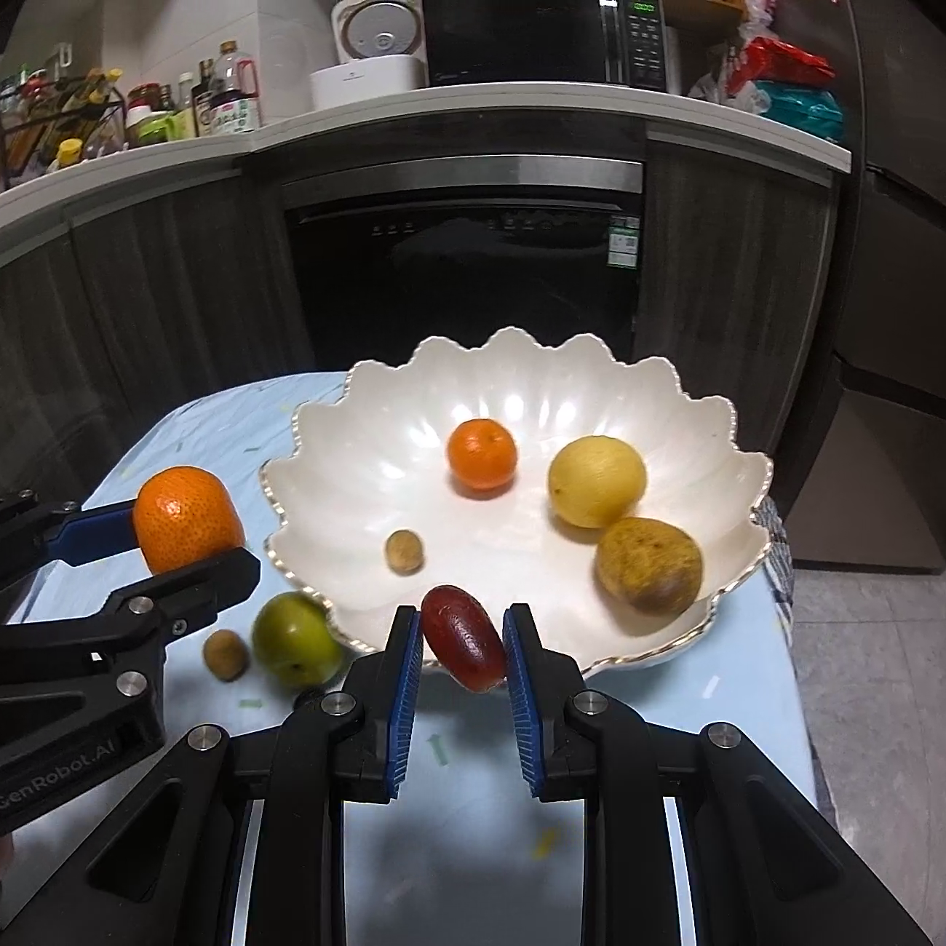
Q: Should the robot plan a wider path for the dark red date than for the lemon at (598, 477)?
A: no
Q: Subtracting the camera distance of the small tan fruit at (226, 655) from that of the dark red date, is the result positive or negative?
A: negative
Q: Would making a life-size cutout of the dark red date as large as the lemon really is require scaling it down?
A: no
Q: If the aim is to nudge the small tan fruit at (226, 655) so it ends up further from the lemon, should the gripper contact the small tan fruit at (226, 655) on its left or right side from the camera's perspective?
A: right
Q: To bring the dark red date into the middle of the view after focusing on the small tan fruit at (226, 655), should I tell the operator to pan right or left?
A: right
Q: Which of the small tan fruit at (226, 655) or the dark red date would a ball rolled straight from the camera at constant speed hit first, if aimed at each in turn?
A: the dark red date
